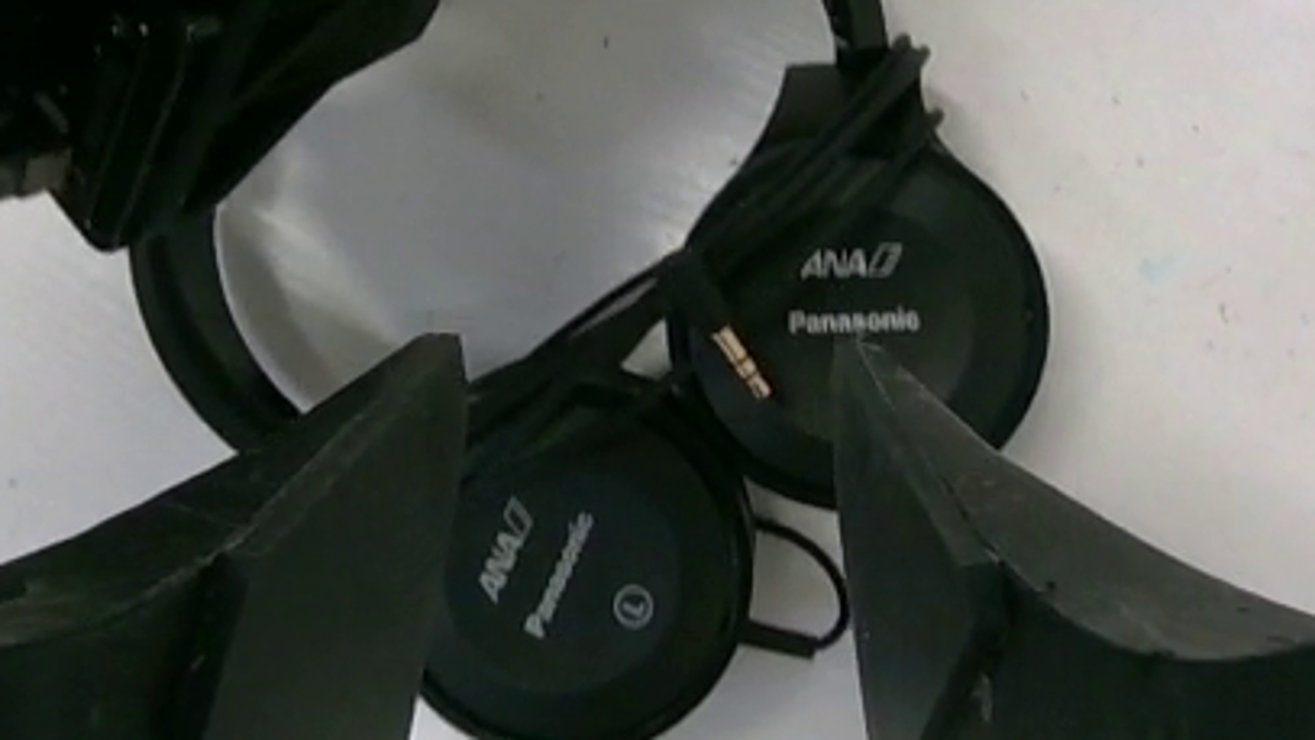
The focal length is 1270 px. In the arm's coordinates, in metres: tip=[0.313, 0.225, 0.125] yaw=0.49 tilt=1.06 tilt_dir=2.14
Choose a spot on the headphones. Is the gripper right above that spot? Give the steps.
Headphones: at (602, 573)
Where the gripper would land: (722, 395)
Offset right in the image ≈ -0.020 m
Offset up in the image ≈ -0.030 m
Image right, in the arm's axes = (cos(yaw), sin(yaw)) = (cos(0.49), sin(0.49)) = (0.882, 0.471)
Image up, in the arm's axes = (-sin(yaw), cos(yaw)) = (-0.471, 0.882)
Move = offset right × image right + offset up × image up = -0.020 × (0.882, 0.471) + (-0.030) × (-0.471, 0.882) = (-0.004, -0.036) m
Goal = tip + move = (0.313, 0.225) + (-0.004, -0.036) = (0.309, 0.189) m
Length of the move = √((-0.004)² + (-0.036)²) = 0.036 m
Lined up (within 0.02 m)? 0.036 ≥ 0.02, so no
